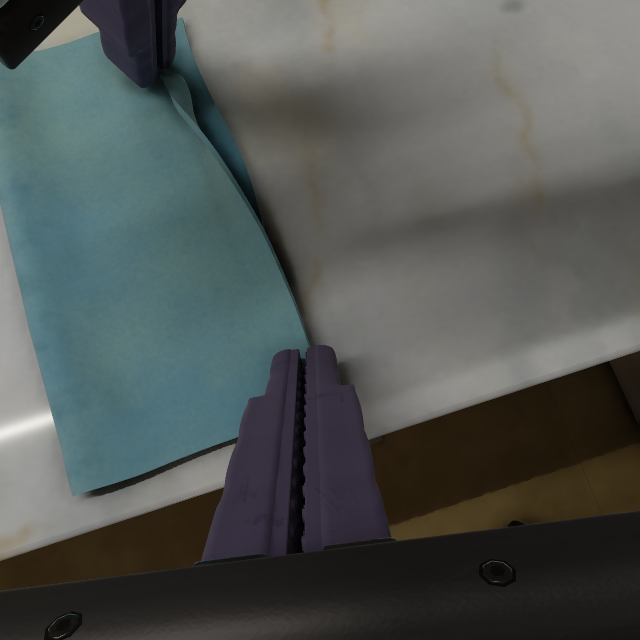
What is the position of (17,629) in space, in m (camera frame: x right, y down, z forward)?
(-0.041, 0.042, 0.067)

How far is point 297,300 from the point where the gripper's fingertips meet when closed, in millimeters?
41

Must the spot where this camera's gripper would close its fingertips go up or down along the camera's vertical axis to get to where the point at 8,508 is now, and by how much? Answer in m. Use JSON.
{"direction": "down", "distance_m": 0.060}

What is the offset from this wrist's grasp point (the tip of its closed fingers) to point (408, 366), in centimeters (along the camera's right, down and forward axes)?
(4.5, -0.2, 1.7)

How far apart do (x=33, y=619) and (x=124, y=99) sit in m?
0.246

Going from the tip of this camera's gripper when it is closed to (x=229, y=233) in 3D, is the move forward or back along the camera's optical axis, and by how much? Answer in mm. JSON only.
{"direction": "forward", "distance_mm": 29}

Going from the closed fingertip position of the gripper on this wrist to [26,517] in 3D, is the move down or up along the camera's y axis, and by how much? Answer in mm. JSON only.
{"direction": "down", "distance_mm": 63}

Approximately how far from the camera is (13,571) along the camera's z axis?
96.6 cm

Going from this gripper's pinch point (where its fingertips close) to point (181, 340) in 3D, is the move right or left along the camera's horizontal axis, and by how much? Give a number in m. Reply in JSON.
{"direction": "left", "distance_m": 0.058}

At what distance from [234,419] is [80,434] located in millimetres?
65

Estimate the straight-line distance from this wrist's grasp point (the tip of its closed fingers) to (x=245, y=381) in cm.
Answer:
3.1

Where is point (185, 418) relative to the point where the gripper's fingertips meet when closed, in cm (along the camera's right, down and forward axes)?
(-5.3, 2.0, 1.0)

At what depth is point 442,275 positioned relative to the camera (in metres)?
0.233

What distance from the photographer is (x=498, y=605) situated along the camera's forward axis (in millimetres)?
61

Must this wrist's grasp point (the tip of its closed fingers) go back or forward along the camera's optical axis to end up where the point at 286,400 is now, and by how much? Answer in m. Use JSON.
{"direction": "back", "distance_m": 0.052}

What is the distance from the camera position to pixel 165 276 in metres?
0.234

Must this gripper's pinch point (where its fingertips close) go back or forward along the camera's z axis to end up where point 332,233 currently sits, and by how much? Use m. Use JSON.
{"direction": "forward", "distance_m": 0.032}

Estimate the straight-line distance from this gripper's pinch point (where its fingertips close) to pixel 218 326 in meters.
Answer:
0.050

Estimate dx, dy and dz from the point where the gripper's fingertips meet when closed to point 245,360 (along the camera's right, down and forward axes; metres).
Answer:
(-0.028, -0.005, 0.016)

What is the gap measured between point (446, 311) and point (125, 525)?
0.959 m
